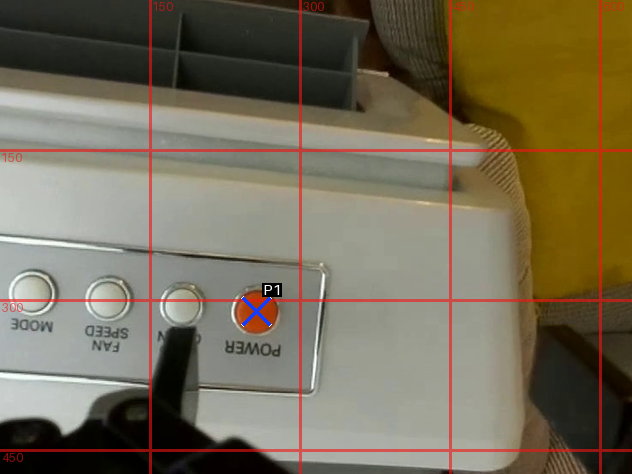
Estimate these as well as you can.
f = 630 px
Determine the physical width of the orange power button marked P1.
Around 1.6 cm across.
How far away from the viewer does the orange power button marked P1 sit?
It's 22.7 cm away.
